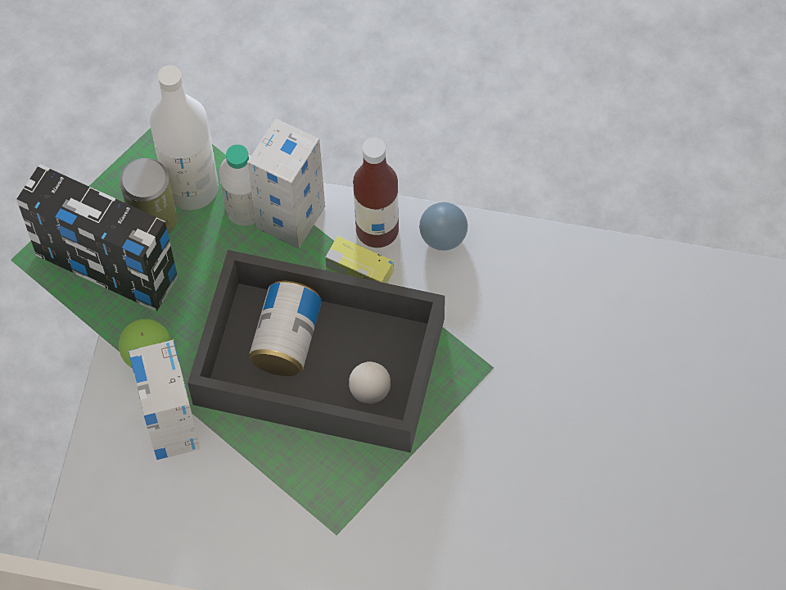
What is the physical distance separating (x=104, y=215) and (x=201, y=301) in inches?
8.22

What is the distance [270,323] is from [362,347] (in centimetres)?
13.9

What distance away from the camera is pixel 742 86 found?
13.609 ft

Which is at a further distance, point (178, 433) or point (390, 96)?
point (390, 96)

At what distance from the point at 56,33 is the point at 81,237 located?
1342mm

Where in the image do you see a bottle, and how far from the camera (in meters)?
[183,142], 2.964 meters

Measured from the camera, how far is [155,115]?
2957 mm

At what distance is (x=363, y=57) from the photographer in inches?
164.74

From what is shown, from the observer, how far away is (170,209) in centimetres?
307.0

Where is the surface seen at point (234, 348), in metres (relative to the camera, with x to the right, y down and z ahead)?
(-0.214, 0.073, 3.039)

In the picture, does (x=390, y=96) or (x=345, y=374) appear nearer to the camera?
(x=345, y=374)

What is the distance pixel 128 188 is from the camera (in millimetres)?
3011

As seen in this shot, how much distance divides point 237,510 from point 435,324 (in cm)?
35.9

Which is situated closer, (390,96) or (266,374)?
(266,374)

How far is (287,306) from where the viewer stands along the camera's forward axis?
2983mm

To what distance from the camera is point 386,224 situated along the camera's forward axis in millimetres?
3050

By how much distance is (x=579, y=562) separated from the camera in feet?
9.540

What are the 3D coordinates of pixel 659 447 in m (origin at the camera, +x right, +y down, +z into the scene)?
(0.353, 0.201, 2.975)
